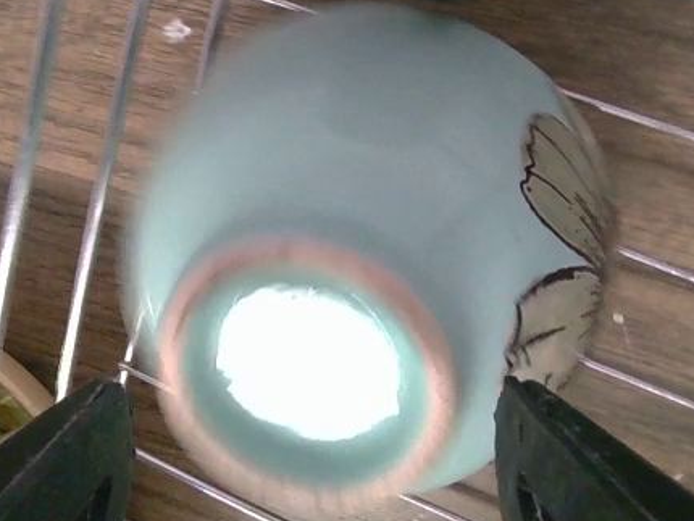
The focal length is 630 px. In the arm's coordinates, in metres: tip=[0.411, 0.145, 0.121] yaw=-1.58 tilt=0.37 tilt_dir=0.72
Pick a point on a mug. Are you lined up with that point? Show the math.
Mug: pixel (326, 360)
Spot straight below the gripper: (328, 388)
Error right in the picture: about 0.000 m
Error up in the picture: about 0.005 m
Picture right, in the arm's axes = (cos(yaw), sin(yaw)) = (cos(-1.58), sin(-1.58)) = (-0.009, -1.000)
Picture up, in the arm's axes = (-sin(yaw), cos(yaw)) = (1.000, -0.009)
Move = error right * picture right + error up * picture up = 0.000 * (-0.009, -1.000) + 0.005 * (1.000, -0.009) = (0.005, 0.000) m
Goal = tip + move = (0.411, 0.145) + (0.005, 0.000) = (0.416, 0.145) m
Length of the move = sqrt(0.005^2 + 0.000^2) = 0.005 m
Lined up (within 0.02 m)? 0.005 < 0.02, so yes
